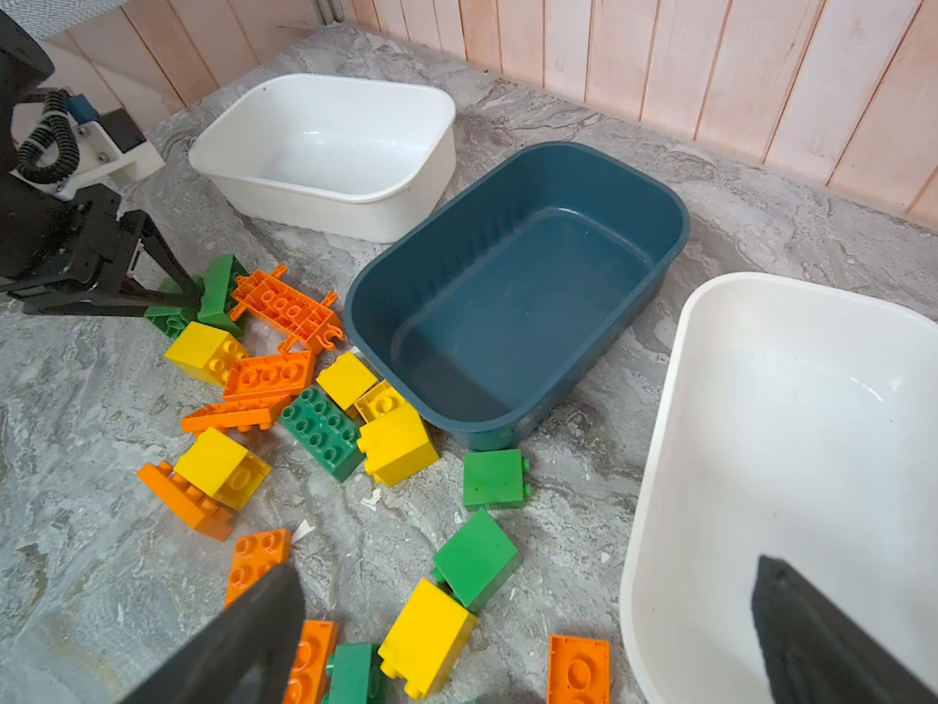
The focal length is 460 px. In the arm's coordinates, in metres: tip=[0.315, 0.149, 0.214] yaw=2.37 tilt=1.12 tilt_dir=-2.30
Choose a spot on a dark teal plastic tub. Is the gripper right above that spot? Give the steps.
Dark teal plastic tub: pixel (493, 304)
Where the gripper would land: (548, 654)
Gap right in the image ≈ -0.037 m
Gap up in the image ≈ 0.229 m
Image right, in the arm's axes = (cos(yaw), sin(yaw)) = (cos(2.37), sin(2.37)) = (-0.717, 0.697)
Image up, in the arm's axes = (-sin(yaw), cos(yaw)) = (-0.697, -0.717)
Move = gap right * image right + gap up * image up = -0.037 * (-0.717, 0.697) + 0.229 * (-0.697, -0.717) = (-0.133, -0.190) m
Target = tip + move = (0.315, 0.149) + (-0.133, -0.190) = (0.182, -0.041) m
Distance to move = sqrt((-0.133)^2 + (-0.190)^2) = 0.232 m
Lined up (within 0.02 m)? 0.232 >= 0.02, so no
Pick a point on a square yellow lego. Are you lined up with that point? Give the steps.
Square yellow lego: pixel (424, 644)
Where the gripper would land: (548, 654)
Gap right in the image ≈ -0.063 m
Gap up in the image ≈ 0.004 m
Image right, in the arm's axes = (cos(yaw), sin(yaw)) = (cos(2.37), sin(2.37)) = (-0.717, 0.697)
Image up, in the arm's axes = (-sin(yaw), cos(yaw)) = (-0.697, -0.717)
Move = gap right * image right + gap up * image up = -0.063 * (-0.717, 0.697) + 0.004 * (-0.697, -0.717) = (0.042, -0.047) m
Target = tip + move = (0.315, 0.149) + (0.042, -0.047) = (0.357, 0.102) m
Distance to move = sqrt(0.042^2 + (-0.047)^2) = 0.063 m
Lined up (within 0.02 m)? 0.063 >= 0.02, so no
